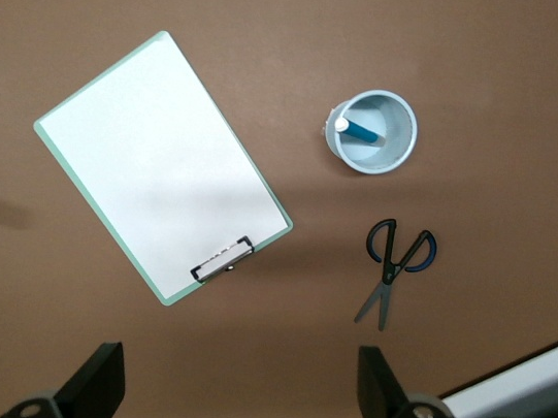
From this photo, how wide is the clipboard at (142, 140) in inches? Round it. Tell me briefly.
Best guess: 9 inches.
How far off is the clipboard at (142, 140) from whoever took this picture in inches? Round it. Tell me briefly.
Estimated at 21 inches.
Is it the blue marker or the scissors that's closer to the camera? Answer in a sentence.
The nearer one is the blue marker.
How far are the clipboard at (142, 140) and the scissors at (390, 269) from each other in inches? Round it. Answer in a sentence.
That's roughly 15 inches.
